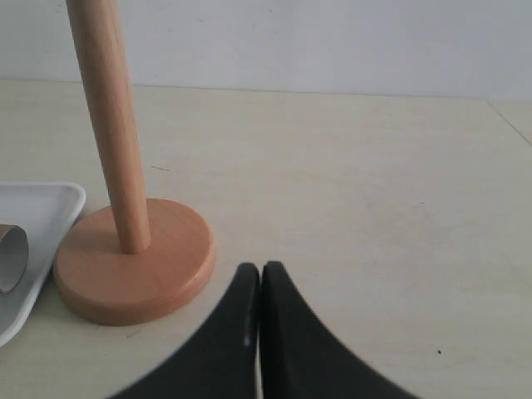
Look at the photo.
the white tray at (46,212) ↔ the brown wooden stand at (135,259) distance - 13 centimeters
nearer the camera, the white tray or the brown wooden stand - the brown wooden stand
